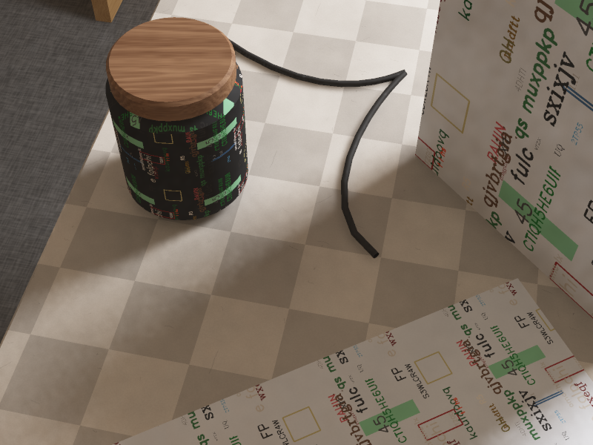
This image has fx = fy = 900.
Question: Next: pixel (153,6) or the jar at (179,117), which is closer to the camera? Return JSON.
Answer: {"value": "jar at (179,117)"}

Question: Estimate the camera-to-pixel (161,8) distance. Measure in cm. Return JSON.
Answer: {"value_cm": 69.2}

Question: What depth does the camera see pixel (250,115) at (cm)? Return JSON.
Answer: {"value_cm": 62.5}

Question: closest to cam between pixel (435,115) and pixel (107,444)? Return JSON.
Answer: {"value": "pixel (107,444)"}

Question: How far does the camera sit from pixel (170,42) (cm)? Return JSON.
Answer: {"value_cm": 51.4}

